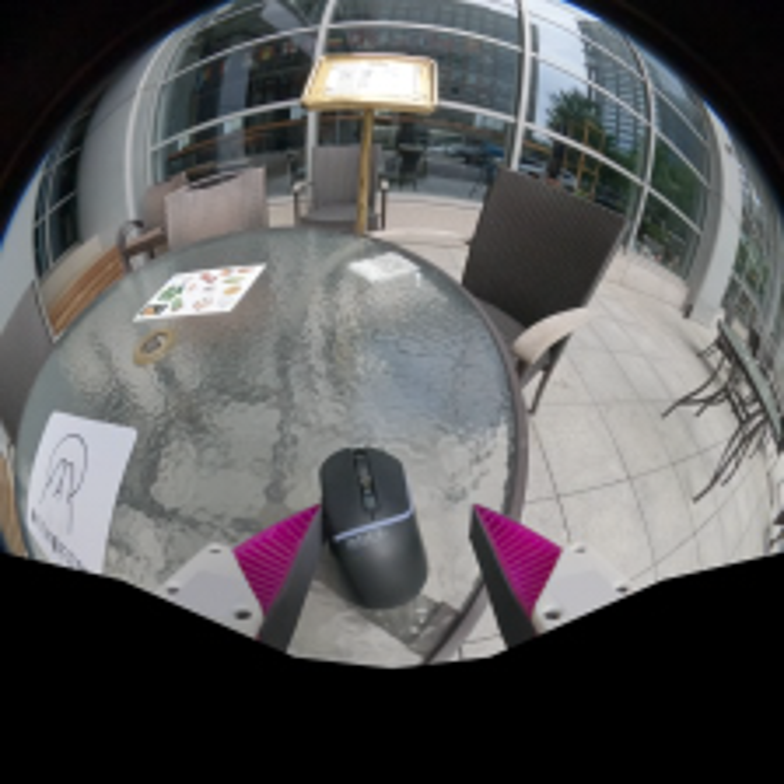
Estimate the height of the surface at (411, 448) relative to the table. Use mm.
It's 0 millimetres up.
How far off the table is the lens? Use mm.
It's 214 millimetres up.
